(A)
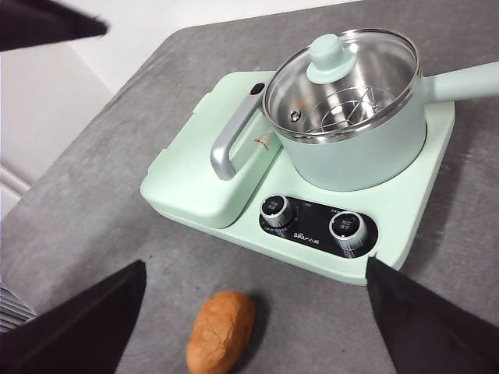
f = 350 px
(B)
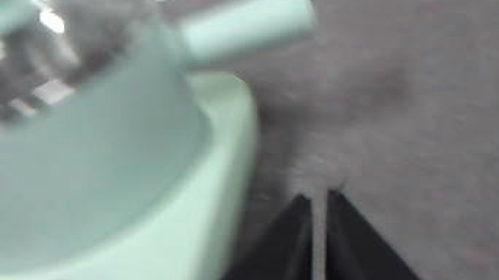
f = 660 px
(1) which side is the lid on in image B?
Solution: left
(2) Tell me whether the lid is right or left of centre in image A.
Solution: right
